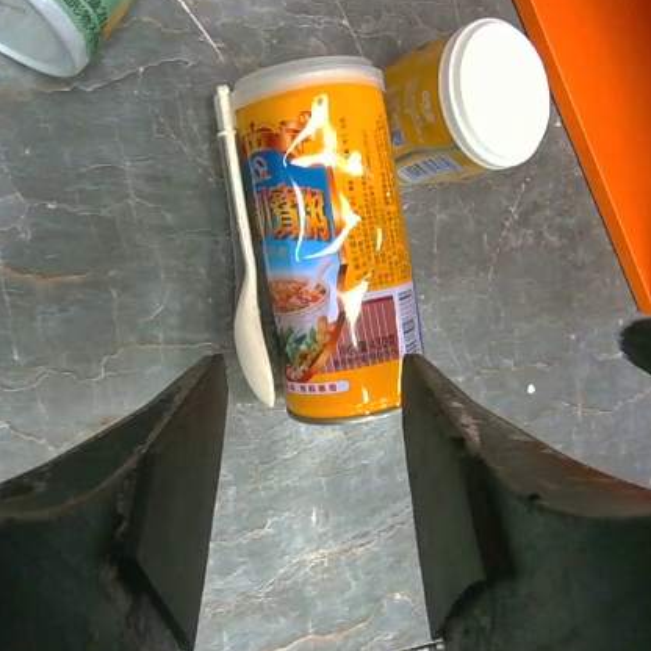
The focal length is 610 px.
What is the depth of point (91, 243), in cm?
24.6
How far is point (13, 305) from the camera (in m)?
0.23
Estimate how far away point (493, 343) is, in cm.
37.6
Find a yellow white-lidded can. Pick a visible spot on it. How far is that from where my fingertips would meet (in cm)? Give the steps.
Where the fingertips would meet: pixel (310, 369), depth ≈ 14.9 cm
Yellow white-lidded can: pixel (465, 99), depth ≈ 25.9 cm
Ahead = object depth − fingertip depth = 25.9 − 14.9 = 11.0 cm
Right of the fingertips ≈ 6.4 cm
Down from the fingertips ≈ -10.0 cm
Total distance = √(ahead² + right² + down²) = √(11.0² + 6.4² + (-10.0)²) = 16.2 cm
